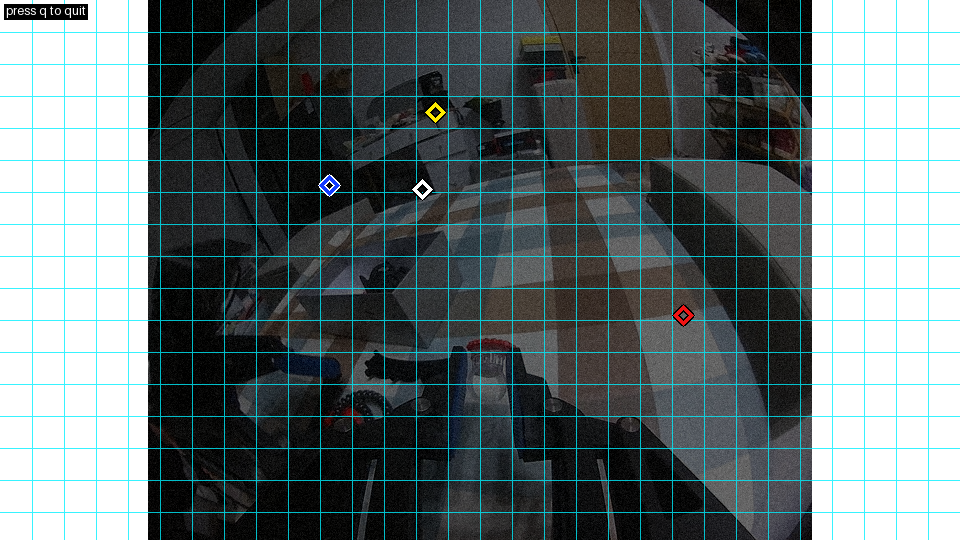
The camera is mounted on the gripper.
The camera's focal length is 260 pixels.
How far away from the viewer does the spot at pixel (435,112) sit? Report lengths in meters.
approximately 1.452 meters
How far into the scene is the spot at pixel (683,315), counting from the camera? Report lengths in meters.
approximately 0.161 meters
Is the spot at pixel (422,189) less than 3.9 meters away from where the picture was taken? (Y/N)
Y
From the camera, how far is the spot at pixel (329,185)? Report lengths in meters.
approximately 1.775 meters
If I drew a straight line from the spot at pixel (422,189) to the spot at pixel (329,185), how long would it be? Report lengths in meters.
approximately 0.863 meters
